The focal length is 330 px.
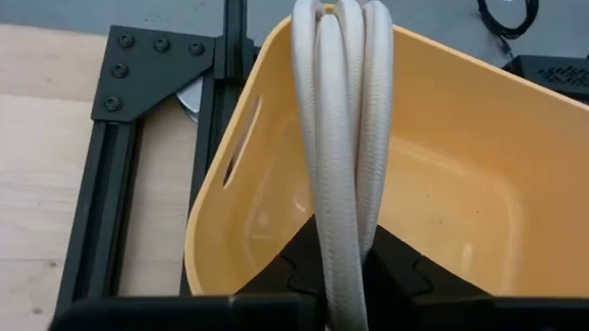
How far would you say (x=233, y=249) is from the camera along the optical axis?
0.596ft

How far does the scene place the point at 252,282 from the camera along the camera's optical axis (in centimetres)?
6.4

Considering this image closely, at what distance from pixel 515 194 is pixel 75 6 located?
1.35 metres

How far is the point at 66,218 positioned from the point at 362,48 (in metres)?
0.18

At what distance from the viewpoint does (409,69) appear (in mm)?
179

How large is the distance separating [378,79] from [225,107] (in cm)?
13.6

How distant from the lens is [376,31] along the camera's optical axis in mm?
79

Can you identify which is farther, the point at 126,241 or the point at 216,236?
the point at 126,241

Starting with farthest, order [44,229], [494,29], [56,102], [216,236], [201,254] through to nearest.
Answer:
[494,29]
[56,102]
[44,229]
[216,236]
[201,254]

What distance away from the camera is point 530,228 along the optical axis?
20.4 centimetres

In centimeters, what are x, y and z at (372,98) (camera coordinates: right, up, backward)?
(1.8, 1.6, -7.6)

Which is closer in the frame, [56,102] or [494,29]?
[56,102]

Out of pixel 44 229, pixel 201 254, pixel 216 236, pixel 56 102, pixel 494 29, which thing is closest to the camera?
pixel 201 254

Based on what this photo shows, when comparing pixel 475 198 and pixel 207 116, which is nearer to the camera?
pixel 207 116

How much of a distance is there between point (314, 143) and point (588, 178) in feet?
0.61

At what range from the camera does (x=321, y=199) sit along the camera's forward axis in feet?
0.23

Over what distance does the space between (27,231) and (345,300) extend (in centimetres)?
18.6

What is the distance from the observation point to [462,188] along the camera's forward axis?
0.721 feet

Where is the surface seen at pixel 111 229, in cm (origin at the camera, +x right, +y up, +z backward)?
(-9.4, -3.3, -17.3)

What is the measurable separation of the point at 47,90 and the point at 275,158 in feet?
0.47

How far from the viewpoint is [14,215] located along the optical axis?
179 mm

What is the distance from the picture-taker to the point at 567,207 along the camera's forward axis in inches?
7.28

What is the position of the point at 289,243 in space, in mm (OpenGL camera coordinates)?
(-1, -19, -82)
